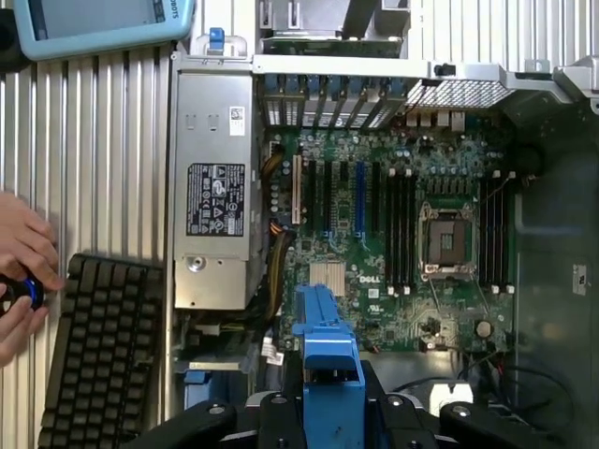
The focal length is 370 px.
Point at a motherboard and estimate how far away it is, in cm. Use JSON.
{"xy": [412, 235], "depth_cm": 47.6}
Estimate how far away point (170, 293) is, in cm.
32.1
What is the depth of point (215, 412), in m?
0.092
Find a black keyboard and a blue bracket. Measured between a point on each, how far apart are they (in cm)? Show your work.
Black keyboard: at (98, 355), depth ≈ 45.5 cm
Blue bracket: at (327, 341), depth ≈ 11.7 cm
Gap in the image plane ≈ 28.6 cm
Depth gap = 45.5 - 11.7 = 33.8 cm
Total distance = √(gap in the image plane² + depth gap²) = √(28.6² + 33.8²) = 44.3 cm
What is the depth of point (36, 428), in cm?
48.2
